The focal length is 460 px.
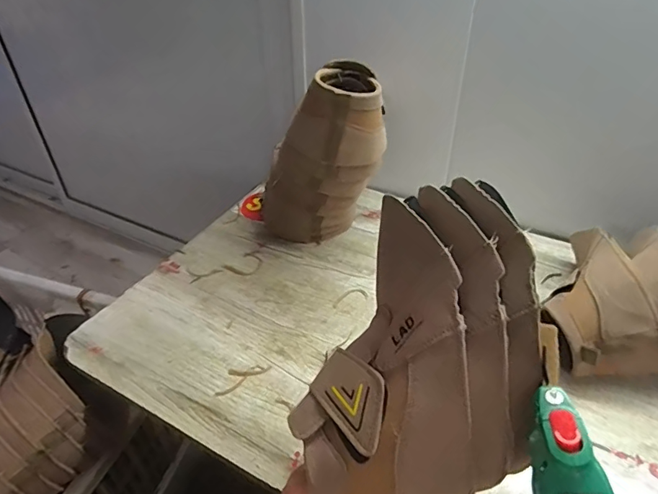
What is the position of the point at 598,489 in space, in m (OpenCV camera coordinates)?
(0.144, 0.129, 0.247)

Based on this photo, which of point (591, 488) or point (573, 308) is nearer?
point (591, 488)

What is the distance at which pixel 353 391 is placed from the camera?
32.2cm

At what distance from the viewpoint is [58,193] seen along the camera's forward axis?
6.755ft

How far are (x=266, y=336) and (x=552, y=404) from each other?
1.473 feet

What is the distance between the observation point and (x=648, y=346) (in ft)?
1.821

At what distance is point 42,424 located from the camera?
1.904 feet

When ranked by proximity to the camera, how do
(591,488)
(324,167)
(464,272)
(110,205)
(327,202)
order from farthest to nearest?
(110,205)
(327,202)
(324,167)
(464,272)
(591,488)

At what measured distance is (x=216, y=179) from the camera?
6.603 feet

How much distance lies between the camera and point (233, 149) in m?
2.031

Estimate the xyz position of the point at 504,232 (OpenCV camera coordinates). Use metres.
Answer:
(0.128, -0.011, 0.336)

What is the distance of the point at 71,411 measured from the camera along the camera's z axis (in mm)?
597

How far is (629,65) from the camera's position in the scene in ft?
2.352

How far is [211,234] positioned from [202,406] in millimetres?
368

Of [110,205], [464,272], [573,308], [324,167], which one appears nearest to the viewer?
[464,272]

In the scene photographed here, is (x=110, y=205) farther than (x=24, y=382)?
Yes

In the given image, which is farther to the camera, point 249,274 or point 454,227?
point 249,274

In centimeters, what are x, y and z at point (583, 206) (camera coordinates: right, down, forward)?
(43.7, -7.0, 79.3)

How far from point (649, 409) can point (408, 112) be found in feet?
1.905

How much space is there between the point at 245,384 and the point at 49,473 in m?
0.268

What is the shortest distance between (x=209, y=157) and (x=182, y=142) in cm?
14.1

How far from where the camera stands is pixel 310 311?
2.301 feet

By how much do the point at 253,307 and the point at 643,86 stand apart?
697 mm
